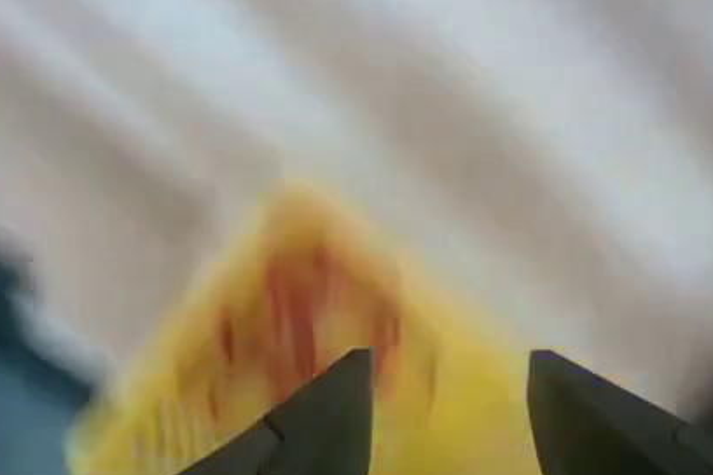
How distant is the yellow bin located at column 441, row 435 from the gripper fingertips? 0.153 m
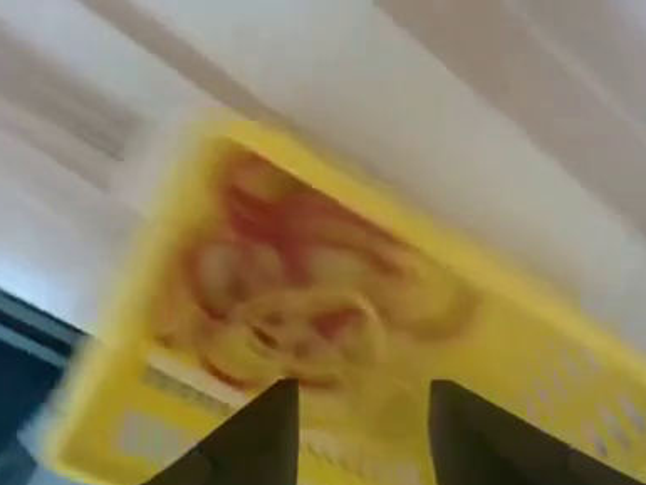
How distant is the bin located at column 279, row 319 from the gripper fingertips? 0.084 m
